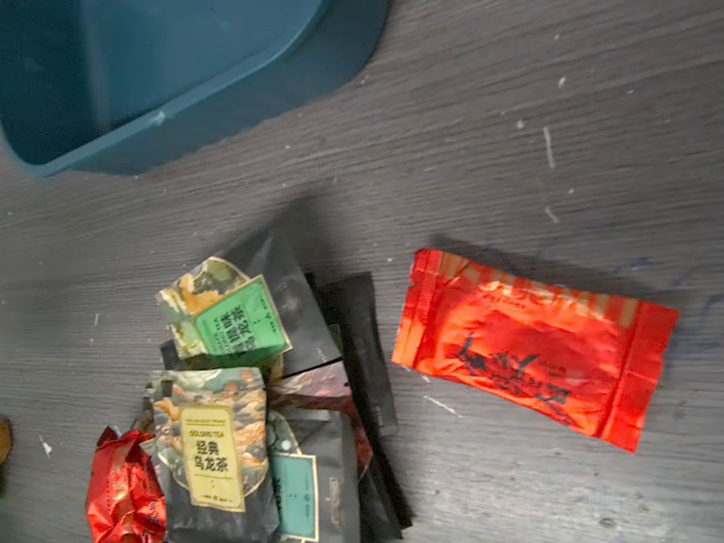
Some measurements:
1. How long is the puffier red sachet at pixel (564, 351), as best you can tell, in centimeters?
10.6 centimeters
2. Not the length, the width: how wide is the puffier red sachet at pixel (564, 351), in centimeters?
4.8 centimeters
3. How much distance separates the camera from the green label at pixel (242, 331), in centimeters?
23.8 centimeters
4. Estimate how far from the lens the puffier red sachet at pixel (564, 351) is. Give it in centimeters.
18.7 centimeters
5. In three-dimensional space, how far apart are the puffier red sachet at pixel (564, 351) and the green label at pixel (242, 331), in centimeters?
15.6 centimeters
